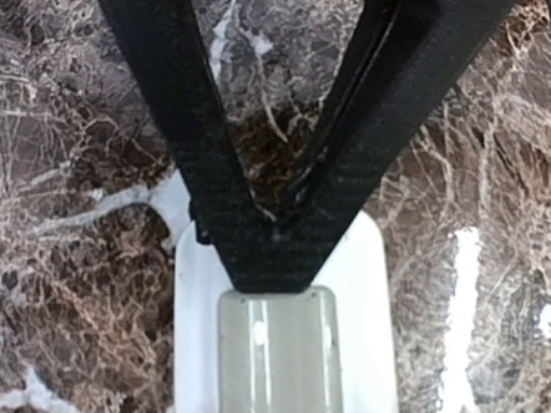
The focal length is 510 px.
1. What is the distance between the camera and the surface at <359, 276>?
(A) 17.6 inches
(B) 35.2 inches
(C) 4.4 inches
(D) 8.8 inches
(C) 4.4 inches
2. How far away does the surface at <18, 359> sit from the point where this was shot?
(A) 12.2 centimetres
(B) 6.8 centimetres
(A) 12.2 centimetres
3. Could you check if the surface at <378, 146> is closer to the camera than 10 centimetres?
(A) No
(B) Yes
(B) Yes
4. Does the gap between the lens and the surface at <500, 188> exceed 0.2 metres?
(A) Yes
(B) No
(B) No
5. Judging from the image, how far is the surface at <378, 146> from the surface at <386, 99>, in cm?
0.9 centimetres
